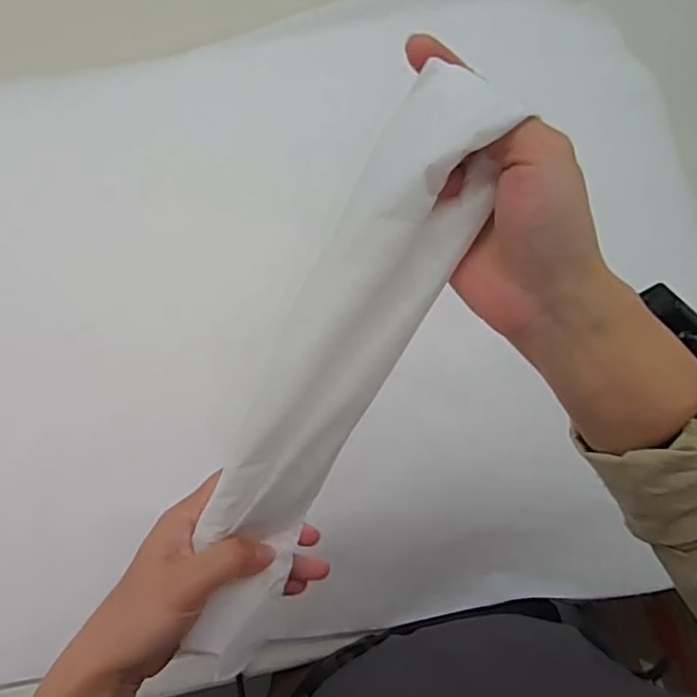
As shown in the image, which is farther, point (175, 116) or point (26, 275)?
point (175, 116)

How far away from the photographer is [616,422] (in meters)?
0.264

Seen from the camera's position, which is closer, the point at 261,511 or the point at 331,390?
the point at 331,390

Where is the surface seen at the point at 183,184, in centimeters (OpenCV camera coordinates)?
(-17.6, -17.5, 61.3)

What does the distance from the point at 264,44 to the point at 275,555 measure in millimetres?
517

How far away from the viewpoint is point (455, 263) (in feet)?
0.863

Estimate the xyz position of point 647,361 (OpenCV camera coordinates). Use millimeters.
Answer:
(134, 6, 257)

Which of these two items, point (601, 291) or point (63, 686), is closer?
point (601, 291)

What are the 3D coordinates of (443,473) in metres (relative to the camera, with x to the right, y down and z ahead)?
(0.081, 0.106, 0.487)

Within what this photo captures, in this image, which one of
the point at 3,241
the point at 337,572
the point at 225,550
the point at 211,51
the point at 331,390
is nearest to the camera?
the point at 331,390

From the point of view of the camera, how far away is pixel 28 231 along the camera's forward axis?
0.544 meters

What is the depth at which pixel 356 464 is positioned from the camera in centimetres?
49.3

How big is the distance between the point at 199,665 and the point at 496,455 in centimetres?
30.9

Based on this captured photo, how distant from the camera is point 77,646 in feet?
0.980

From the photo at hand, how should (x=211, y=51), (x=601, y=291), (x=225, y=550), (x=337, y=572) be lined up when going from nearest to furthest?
(x=601, y=291) → (x=225, y=550) → (x=337, y=572) → (x=211, y=51)

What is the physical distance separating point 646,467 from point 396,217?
0.159 metres

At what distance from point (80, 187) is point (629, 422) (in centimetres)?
53.5

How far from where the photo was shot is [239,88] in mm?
609

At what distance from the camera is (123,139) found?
0.582 meters

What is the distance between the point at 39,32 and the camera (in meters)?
0.695

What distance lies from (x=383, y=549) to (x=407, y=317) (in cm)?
28.1

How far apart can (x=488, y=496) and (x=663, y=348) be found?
253mm

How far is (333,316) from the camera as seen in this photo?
0.264m
